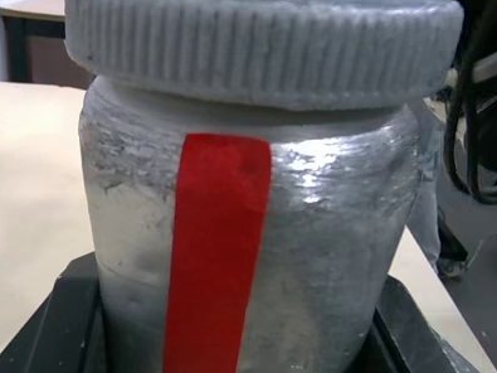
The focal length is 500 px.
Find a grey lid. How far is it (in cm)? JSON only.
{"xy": [357, 62], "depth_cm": 5.3}
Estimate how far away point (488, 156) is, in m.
0.295
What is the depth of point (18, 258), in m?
0.340
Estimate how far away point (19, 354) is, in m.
0.065
